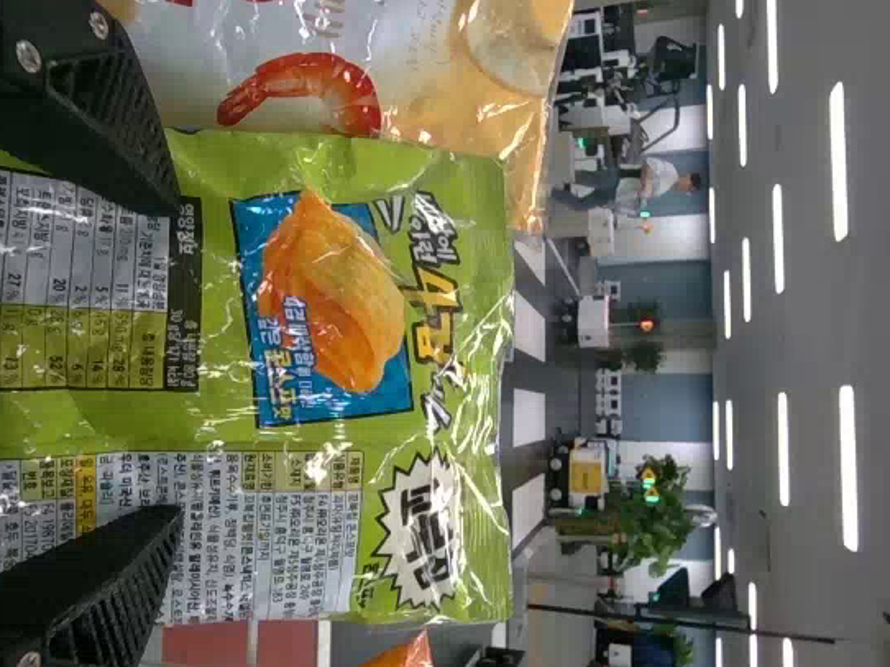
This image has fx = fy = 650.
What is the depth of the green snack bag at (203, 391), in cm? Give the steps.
Physical size ≈ 14.5 cm
Edges: (203, 620), (205, 132)
Apparent size = √((205 − 203)² + (620 − 132)²) = 488 px
Depth = focal length × physical size ÷ apparent size = 650 × 14.5 ÷ 488 = 19.3 cm
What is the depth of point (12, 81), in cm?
10.8
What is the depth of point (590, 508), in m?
7.246
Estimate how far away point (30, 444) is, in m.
0.167
